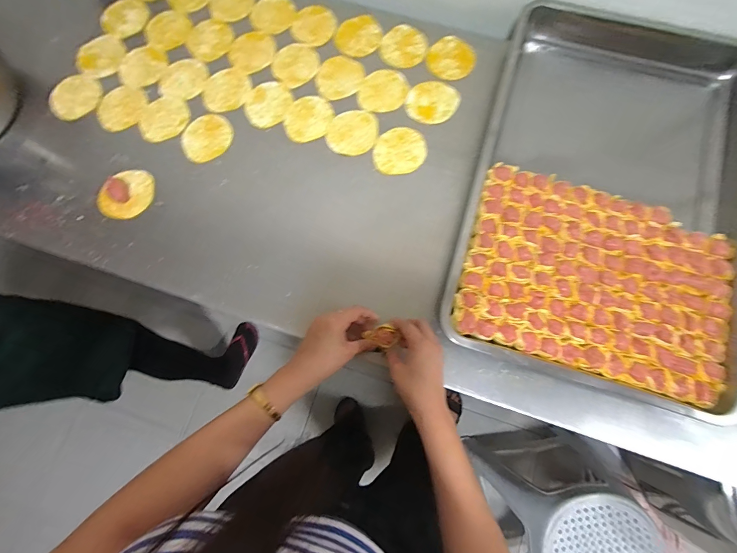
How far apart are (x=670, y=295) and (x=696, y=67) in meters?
0.426

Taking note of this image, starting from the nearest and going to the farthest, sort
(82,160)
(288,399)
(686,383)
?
(288,399), (686,383), (82,160)

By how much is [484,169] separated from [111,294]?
155.6 cm

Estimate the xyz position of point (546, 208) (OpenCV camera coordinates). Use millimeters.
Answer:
(263, -100, 512)

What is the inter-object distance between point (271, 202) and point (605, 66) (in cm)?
65.3

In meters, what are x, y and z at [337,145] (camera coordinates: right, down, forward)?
(-0.050, -0.215, 0.574)

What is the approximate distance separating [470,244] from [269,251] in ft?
0.989

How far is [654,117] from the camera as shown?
65.4 cm

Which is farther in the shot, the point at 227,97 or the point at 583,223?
the point at 227,97

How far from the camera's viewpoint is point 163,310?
122.6cm

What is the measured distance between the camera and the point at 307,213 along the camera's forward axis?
54.7 centimetres

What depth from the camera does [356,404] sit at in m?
1.222

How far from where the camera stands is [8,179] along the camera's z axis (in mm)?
588

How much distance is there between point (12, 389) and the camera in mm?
617

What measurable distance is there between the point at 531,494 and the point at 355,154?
873 mm

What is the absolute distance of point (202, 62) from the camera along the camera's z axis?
0.620m

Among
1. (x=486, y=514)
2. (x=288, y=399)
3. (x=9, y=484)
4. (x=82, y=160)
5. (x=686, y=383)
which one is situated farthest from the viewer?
(x=9, y=484)

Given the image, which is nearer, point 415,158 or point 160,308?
point 415,158

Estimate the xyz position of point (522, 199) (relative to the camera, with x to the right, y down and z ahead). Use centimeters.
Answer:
(22.8, -11.4, 51.5)

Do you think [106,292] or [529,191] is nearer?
[529,191]

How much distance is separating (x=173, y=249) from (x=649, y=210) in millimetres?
721

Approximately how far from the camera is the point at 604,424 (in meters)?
0.481

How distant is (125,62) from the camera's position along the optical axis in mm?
616
